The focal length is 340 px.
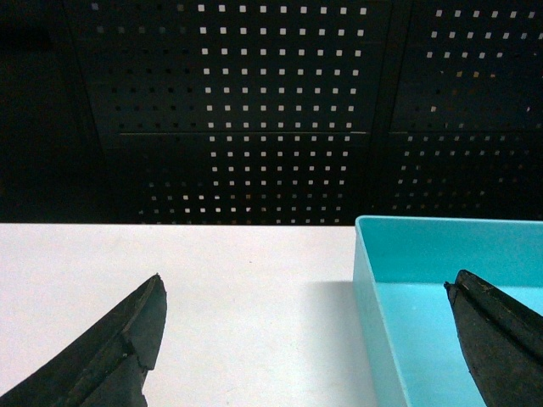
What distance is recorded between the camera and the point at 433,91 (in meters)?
0.72

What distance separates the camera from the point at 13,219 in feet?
2.72

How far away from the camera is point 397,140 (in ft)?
2.54

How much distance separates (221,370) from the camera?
35.4 centimetres

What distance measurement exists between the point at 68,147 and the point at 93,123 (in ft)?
0.28

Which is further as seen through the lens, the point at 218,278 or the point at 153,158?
the point at 153,158

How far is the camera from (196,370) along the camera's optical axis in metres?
0.35

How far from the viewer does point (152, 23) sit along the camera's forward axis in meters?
0.63

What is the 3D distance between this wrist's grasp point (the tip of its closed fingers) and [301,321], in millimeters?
326

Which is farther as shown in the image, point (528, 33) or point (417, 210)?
point (417, 210)

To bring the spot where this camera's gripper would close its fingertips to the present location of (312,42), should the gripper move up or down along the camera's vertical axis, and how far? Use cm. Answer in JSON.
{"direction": "up", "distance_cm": 34.8}

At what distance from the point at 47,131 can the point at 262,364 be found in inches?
26.97

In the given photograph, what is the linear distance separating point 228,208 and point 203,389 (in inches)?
21.17

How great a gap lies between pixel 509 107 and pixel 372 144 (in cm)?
30.9

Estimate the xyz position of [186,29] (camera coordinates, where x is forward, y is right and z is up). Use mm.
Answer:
(633, -173, 339)

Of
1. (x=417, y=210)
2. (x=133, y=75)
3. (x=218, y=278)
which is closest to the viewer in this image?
(x=218, y=278)

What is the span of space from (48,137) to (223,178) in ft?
1.25

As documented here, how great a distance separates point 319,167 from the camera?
0.80 meters

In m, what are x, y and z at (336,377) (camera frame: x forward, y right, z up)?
(0.348, 0.058, -0.170)

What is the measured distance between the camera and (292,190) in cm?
82.3

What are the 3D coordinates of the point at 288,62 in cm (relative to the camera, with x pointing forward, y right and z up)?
(67.3, 1.8, 29.5)

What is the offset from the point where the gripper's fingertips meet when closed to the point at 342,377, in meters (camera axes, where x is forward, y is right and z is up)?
(0.248, 0.055, -0.147)

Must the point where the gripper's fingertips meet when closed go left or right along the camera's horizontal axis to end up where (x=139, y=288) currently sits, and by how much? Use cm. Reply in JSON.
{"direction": "left", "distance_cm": 4.6}

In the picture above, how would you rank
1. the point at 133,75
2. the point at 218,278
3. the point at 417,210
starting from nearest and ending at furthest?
the point at 218,278
the point at 133,75
the point at 417,210

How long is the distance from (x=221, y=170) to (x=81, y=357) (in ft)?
2.41

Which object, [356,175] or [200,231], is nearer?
[200,231]

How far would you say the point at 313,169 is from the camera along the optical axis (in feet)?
2.62
